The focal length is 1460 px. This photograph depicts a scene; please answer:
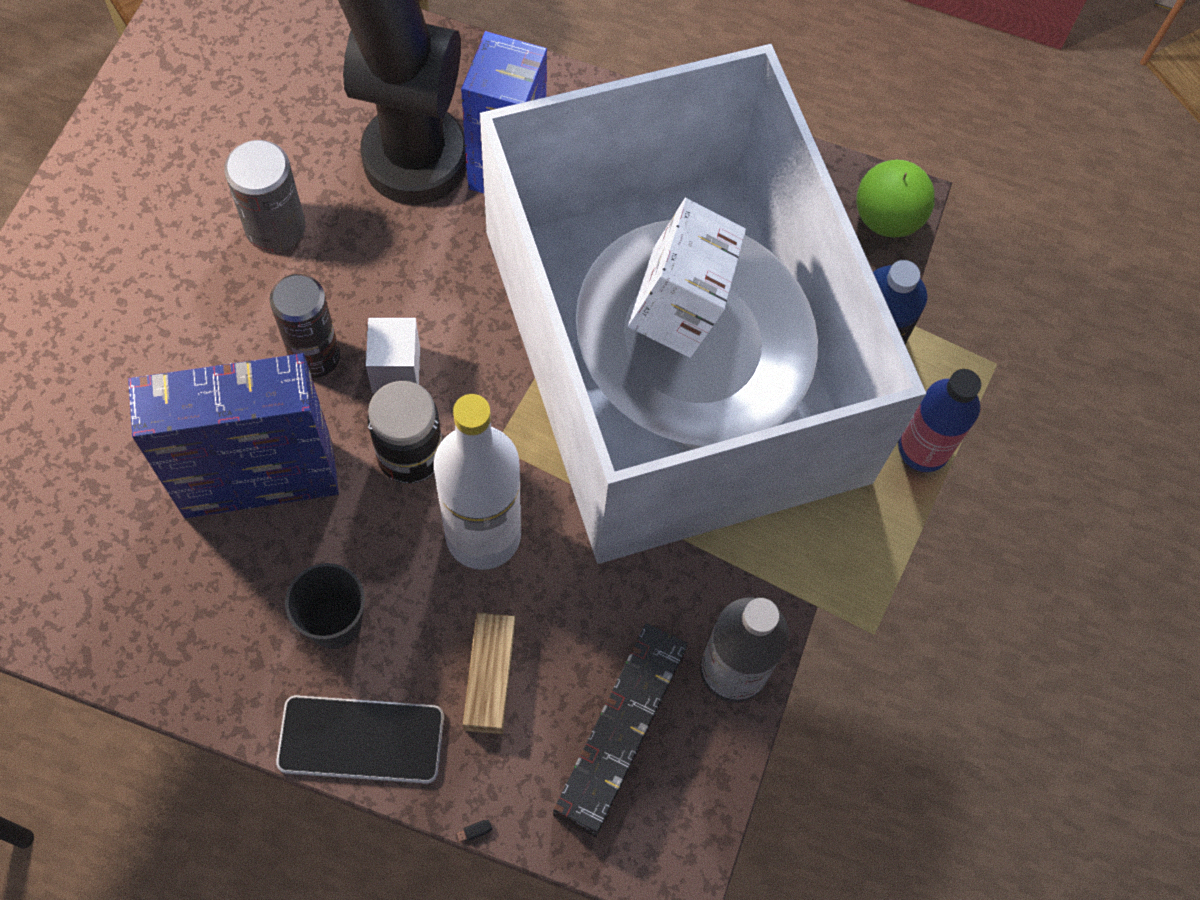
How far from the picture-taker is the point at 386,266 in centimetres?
158.3

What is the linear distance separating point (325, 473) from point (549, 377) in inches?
9.36

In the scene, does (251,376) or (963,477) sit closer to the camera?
(251,376)

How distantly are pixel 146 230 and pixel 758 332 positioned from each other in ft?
2.22

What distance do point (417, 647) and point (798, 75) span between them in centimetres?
168.9

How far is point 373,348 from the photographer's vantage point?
4.831ft

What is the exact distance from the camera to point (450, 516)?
134.0 centimetres

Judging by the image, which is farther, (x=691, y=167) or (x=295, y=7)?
(x=295, y=7)

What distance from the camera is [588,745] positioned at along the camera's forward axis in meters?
1.35

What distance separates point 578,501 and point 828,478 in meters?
0.25

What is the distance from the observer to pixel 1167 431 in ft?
8.16

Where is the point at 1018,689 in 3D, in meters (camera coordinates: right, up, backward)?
(0.661, -0.378, -2.300)

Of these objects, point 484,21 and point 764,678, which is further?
point 484,21

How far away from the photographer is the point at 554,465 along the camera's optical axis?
1500 mm

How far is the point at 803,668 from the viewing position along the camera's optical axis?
2.30 metres

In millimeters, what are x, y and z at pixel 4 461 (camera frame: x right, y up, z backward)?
(-604, -12, -1477)

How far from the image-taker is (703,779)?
138.3cm
